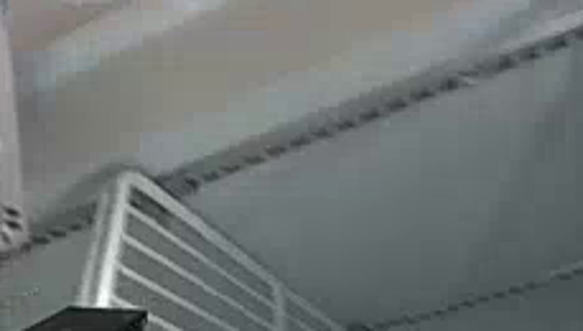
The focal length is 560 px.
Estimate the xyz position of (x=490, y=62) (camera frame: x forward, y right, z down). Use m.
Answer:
(0.262, 0.098, -0.051)

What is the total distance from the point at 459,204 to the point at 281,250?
0.129 m

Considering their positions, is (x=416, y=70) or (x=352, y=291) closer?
(x=416, y=70)

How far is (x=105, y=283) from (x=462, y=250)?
266mm

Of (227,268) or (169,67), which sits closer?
(169,67)

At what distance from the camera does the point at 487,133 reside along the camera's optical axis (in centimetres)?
30.6

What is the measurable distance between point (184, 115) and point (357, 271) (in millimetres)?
209

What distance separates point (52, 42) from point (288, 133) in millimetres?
130

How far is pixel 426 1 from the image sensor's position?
237 mm

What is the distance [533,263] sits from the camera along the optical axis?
438mm

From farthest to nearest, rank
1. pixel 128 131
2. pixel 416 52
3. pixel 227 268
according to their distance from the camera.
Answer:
pixel 227 268 > pixel 128 131 > pixel 416 52

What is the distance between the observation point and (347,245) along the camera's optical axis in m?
0.399

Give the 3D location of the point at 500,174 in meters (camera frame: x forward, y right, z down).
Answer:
(0.339, 0.132, 0.006)

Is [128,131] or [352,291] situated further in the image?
[352,291]

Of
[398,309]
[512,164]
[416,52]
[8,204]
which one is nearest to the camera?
[8,204]

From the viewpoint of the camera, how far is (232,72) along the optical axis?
0.266m

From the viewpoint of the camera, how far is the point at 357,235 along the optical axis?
38.8 centimetres

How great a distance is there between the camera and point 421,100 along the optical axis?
11.02 inches

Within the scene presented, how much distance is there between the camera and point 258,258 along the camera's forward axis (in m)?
0.404

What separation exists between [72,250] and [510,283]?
13.65 inches

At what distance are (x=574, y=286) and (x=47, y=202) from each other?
42.1 cm

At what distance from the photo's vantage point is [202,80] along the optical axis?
0.884 feet

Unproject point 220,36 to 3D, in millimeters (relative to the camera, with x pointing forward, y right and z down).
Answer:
(252, -32, -58)
